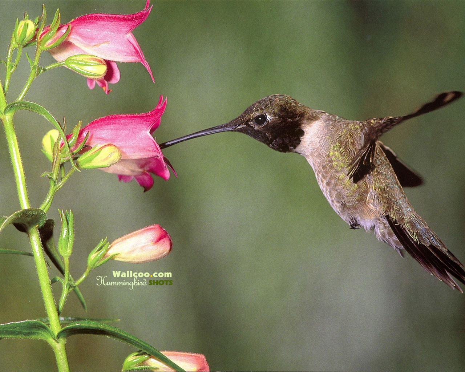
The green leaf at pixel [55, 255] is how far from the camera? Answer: That's 15.0 cm.
